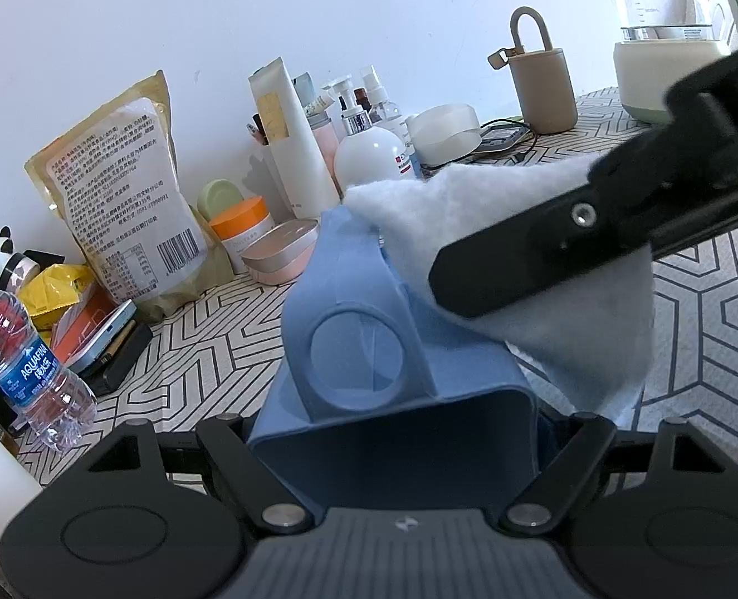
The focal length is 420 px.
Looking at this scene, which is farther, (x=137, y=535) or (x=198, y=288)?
(x=198, y=288)

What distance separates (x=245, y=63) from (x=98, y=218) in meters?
0.273

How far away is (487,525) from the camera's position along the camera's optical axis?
5.8 cm

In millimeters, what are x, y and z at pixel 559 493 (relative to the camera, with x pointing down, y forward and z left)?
(36, 62, -34)

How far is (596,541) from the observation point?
0.048m

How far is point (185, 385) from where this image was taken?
11.14 inches

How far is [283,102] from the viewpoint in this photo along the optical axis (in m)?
0.388

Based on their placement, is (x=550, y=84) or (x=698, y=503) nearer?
(x=698, y=503)

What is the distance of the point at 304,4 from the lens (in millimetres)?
447

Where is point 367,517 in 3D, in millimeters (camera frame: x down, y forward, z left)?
(37, 63, 1)

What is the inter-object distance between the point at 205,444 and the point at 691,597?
0.326ft

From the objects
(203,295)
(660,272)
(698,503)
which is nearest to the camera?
(698,503)

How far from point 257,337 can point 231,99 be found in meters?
0.333

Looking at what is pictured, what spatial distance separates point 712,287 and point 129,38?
2.084 feet

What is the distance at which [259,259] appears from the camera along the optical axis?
36.9cm

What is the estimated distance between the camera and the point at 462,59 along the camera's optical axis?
1.819 feet

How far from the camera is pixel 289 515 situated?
6.4 cm

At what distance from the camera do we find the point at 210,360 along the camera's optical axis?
0.986ft

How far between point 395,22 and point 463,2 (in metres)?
0.136

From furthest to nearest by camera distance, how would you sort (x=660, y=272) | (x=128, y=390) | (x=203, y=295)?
(x=203, y=295) → (x=128, y=390) → (x=660, y=272)

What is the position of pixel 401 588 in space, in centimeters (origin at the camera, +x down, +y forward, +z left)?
(4.0, 4.6, -0.4)

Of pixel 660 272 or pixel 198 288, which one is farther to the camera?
pixel 198 288

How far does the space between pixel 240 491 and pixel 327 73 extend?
545 mm
